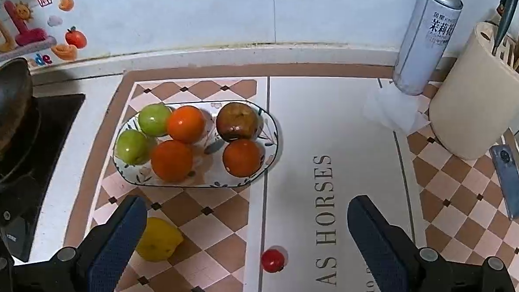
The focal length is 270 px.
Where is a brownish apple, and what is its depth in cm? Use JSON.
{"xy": [237, 121], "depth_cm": 39.0}
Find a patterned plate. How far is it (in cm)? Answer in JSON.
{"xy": [207, 172], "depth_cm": 40.6}
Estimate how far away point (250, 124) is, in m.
0.391
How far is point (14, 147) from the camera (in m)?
0.372
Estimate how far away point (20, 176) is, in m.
0.421
